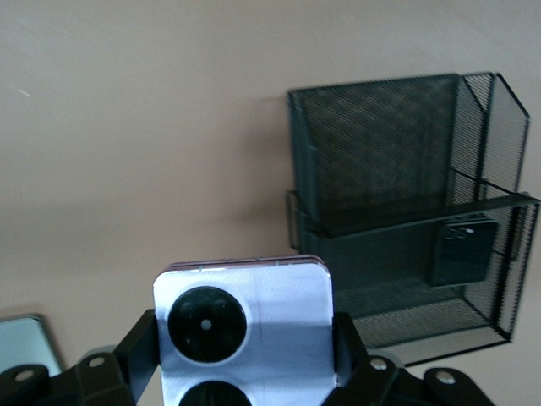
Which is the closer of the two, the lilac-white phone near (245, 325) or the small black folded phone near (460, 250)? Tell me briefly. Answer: The lilac-white phone, by the look of it.
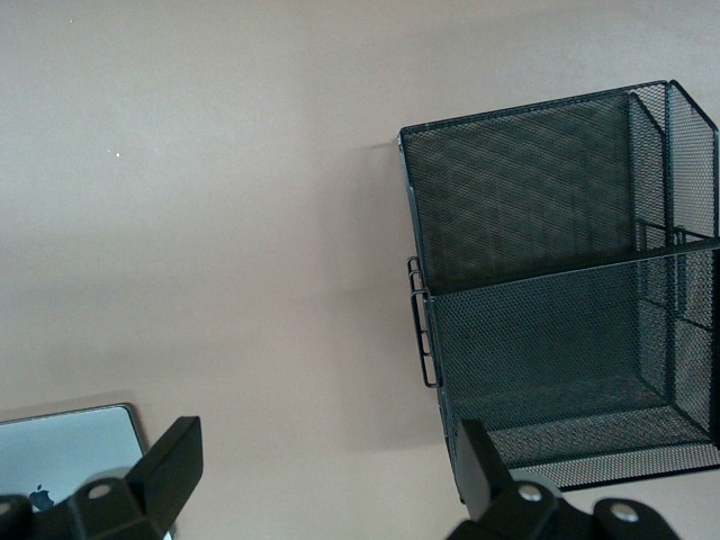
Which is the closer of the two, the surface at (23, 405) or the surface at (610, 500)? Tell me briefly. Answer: The surface at (610, 500), by the look of it.
